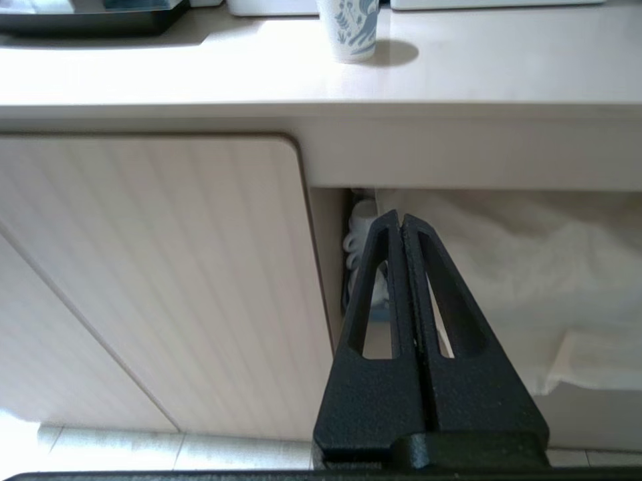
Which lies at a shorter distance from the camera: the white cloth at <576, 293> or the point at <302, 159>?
the point at <302, 159>
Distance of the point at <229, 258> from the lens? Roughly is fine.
approximately 59 centimeters
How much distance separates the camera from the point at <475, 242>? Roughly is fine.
approximately 70 centimeters
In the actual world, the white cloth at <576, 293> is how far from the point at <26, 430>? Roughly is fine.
approximately 136 centimeters
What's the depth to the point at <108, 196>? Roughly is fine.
approximately 54 centimeters
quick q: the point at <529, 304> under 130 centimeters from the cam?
yep
